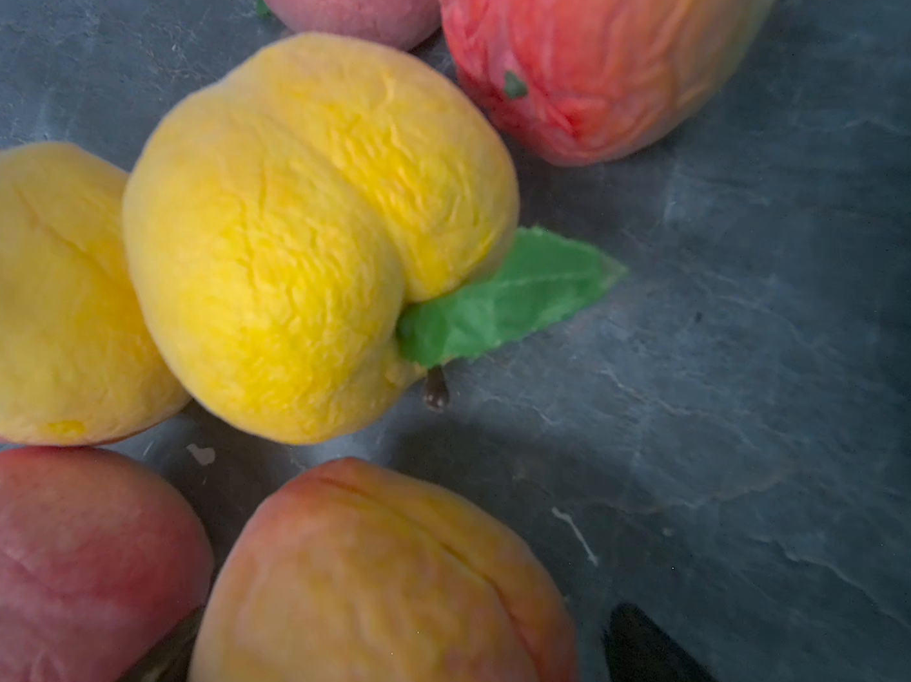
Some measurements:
For this image, determine the depth of the peach at pixel (384, 607). (Unit: metres)
0.063 m
